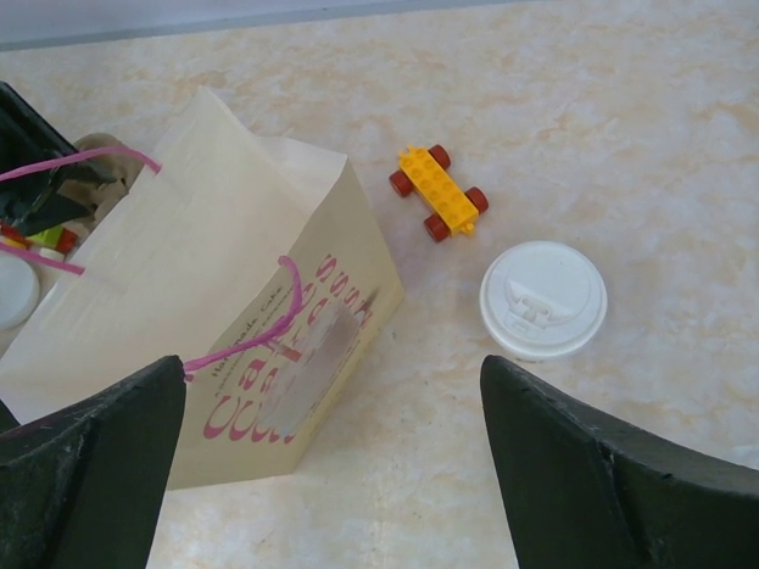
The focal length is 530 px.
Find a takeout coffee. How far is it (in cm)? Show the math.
Position in the image: (545, 302)
Edge pixels: (480, 308), (605, 290)
Span in the image = √((605 - 480)² + (308 - 290)²) = 126 px
True span ≈ 8.7 cm
Distance from the camera = focal length · true span / span in the image = 530 · 8.7 / 126 = 36.6 cm
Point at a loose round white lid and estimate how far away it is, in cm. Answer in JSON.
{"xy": [0, 293], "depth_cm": 64.1}
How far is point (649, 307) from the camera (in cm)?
47.1
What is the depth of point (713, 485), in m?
0.064
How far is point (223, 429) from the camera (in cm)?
32.3
